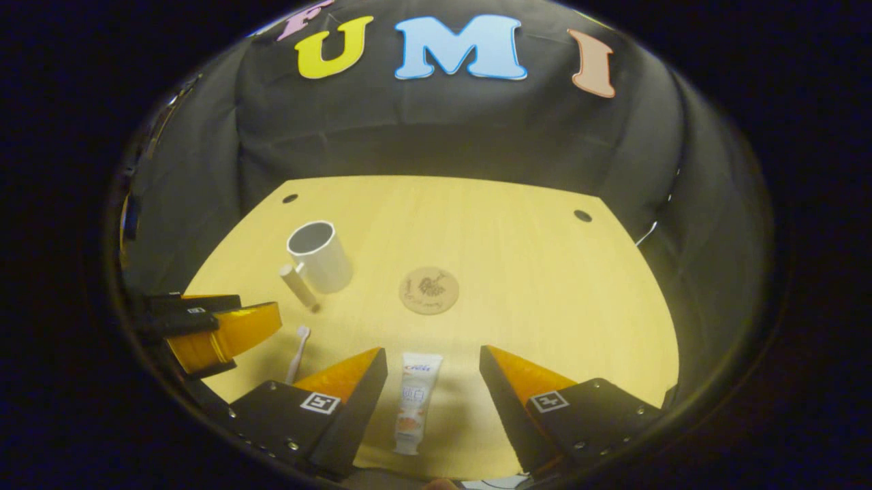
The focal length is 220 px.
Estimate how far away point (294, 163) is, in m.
0.582
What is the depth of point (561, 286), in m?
0.325
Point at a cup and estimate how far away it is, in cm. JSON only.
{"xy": [316, 250], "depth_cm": 25.3}
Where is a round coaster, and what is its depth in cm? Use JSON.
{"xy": [428, 286], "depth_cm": 32.9}
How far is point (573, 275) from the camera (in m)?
0.342
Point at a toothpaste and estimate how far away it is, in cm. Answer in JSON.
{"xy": [422, 365], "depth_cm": 22.5}
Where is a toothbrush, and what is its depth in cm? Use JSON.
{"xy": [304, 331], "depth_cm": 26.1}
